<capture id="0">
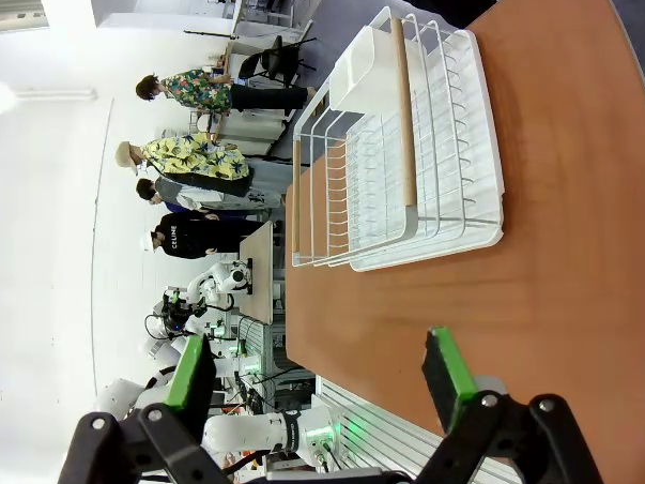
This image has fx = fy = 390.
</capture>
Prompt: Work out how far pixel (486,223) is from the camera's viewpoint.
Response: About 44 cm.

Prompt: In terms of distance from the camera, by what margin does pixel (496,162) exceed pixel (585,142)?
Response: About 11 cm.

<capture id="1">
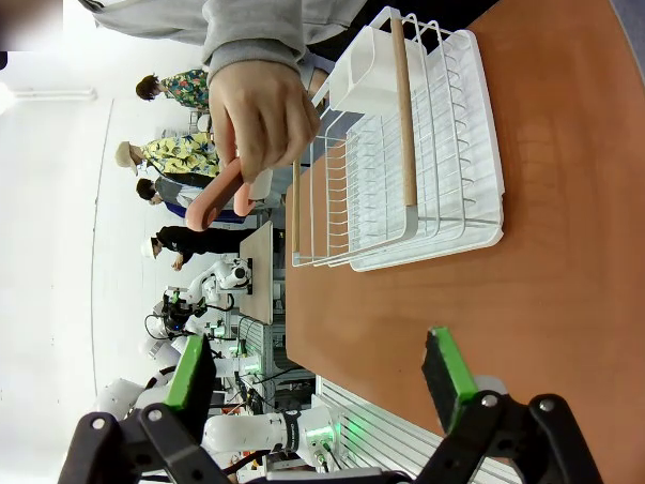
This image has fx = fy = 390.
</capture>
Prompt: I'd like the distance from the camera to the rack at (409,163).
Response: About 39 cm.

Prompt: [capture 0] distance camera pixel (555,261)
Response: About 37 cm.

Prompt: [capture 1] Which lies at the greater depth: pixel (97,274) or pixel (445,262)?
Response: Pixel (97,274).

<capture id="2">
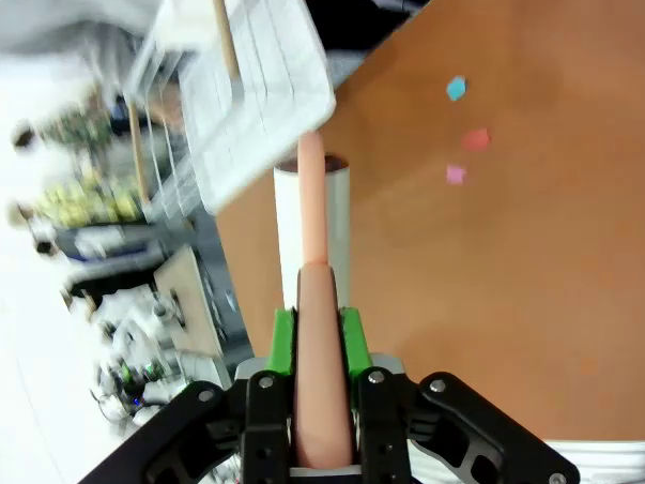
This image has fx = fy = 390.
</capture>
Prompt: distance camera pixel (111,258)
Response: About 422 cm.

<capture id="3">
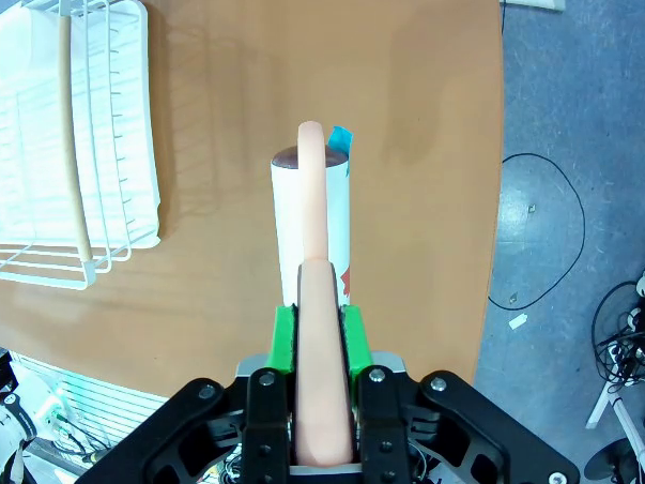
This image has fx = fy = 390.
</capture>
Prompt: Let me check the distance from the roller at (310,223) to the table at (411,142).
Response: About 25 cm.

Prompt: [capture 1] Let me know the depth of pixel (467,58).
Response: About 48 cm.

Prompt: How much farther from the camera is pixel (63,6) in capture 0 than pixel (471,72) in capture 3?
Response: 278 cm.

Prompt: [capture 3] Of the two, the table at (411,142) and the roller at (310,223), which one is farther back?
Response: The table.

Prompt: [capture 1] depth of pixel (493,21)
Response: About 45 cm.

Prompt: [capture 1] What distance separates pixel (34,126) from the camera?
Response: About 452 cm.

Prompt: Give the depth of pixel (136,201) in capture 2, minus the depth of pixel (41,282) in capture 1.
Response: -196 cm.

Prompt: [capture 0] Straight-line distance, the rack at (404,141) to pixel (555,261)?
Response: About 21 cm.

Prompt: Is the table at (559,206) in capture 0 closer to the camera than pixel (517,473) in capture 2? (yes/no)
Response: No.

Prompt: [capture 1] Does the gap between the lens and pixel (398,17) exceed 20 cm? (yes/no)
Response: Yes.

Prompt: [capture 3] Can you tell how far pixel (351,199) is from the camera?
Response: About 42 cm.

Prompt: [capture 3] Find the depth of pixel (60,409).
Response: About 80 cm.

